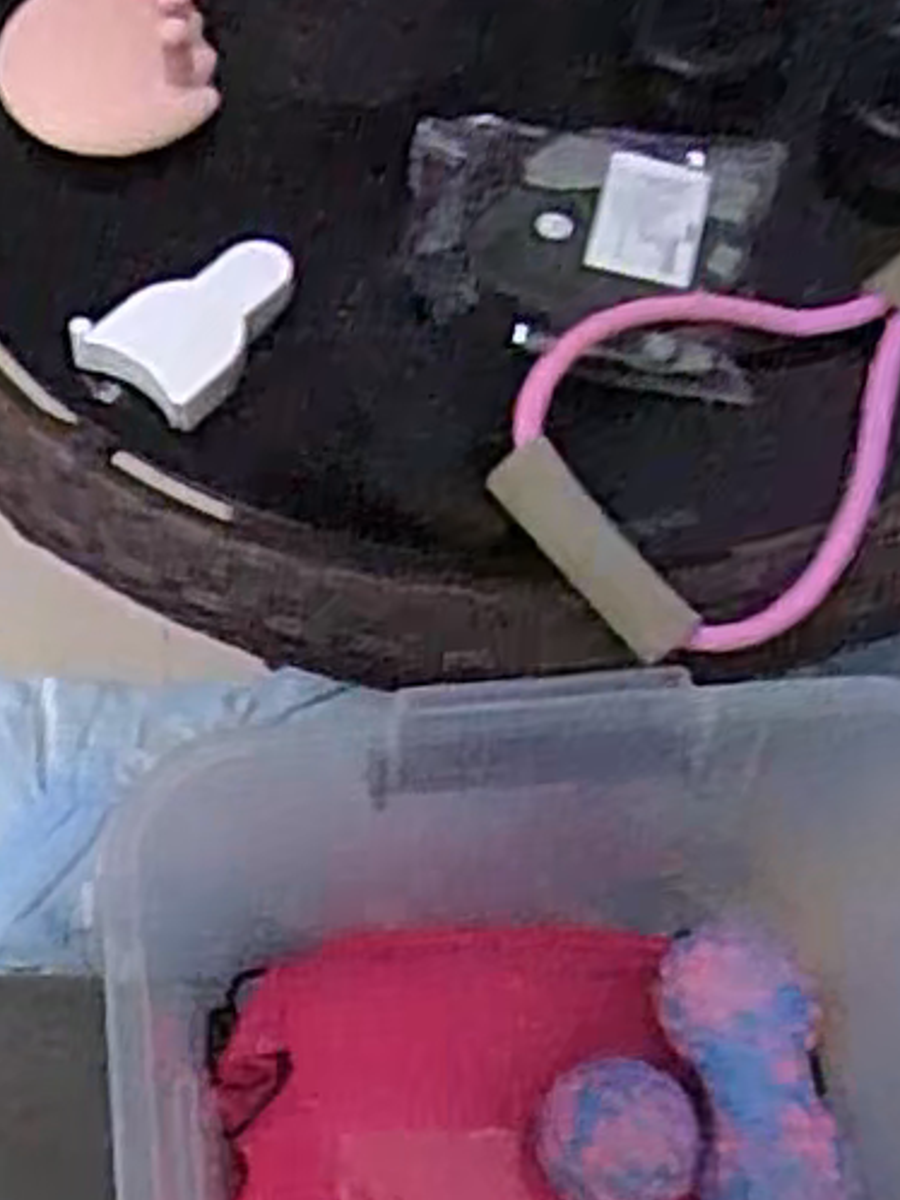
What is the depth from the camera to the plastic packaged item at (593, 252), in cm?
65.1
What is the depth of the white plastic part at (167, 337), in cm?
65.1
